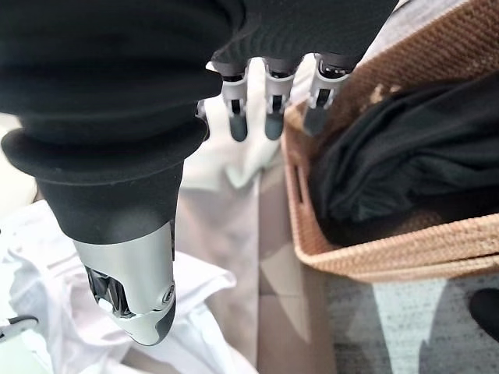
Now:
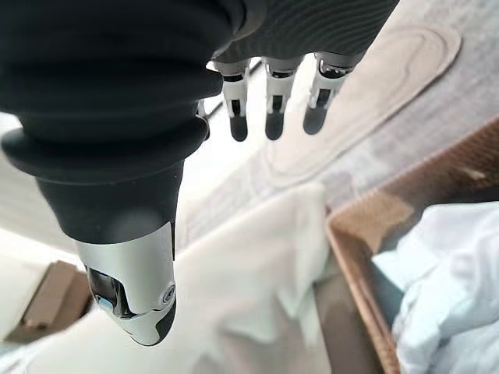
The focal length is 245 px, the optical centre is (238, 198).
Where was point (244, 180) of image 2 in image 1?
hidden
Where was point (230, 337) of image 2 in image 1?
hidden
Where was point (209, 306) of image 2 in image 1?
hidden
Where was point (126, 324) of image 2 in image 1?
on the gripper
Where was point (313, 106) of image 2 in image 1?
on the gripper
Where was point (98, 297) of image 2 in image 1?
on the gripper
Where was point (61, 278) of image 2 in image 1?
hidden
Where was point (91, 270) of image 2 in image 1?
on the gripper
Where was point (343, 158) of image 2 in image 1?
hidden
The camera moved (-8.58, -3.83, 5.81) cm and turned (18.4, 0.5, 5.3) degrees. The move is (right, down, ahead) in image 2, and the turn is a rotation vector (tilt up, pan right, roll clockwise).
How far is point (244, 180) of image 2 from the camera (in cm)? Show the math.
Match in image 1: hidden, so can't triangulate
Estimated depth ~ 112.8 cm
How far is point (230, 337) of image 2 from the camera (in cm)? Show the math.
Match in image 1: hidden, so can't triangulate
Estimated depth ~ 28.4 cm
